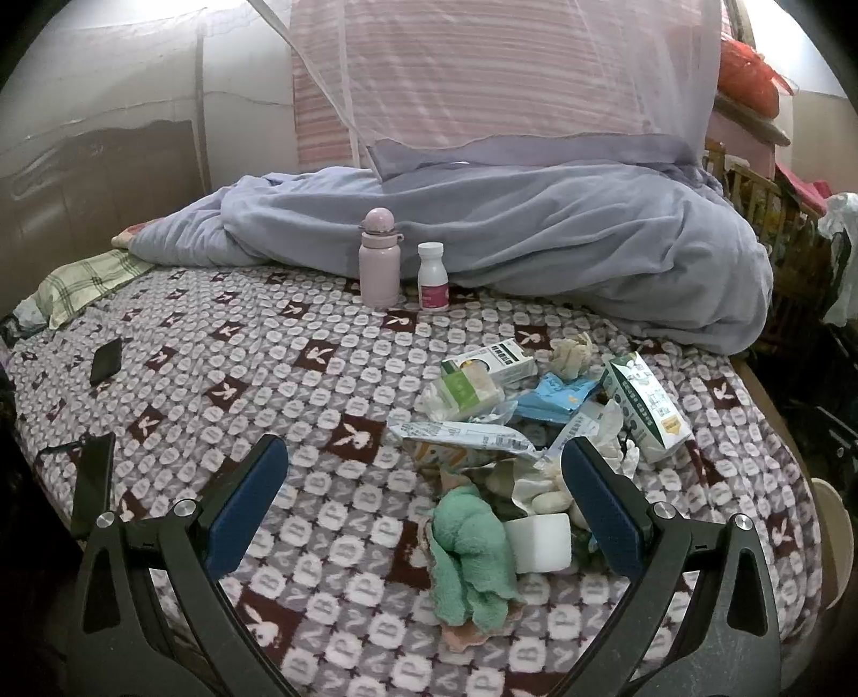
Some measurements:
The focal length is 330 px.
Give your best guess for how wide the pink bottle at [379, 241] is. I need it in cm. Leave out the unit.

6.6

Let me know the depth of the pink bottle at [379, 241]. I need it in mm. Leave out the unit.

488

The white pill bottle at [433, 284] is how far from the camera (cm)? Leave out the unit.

51.0

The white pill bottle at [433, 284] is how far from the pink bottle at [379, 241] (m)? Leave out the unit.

0.108

